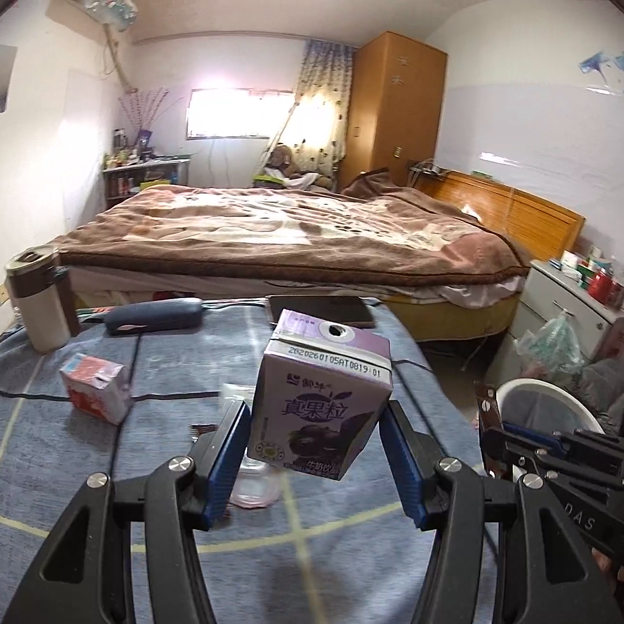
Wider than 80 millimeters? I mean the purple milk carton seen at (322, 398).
no
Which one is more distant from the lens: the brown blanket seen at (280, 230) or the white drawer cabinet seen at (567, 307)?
the brown blanket
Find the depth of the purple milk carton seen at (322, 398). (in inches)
about 4.1 inches
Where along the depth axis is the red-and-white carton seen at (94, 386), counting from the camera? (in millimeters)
about 208 millimeters
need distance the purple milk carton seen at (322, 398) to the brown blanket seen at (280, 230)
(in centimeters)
about 100.2 centimeters
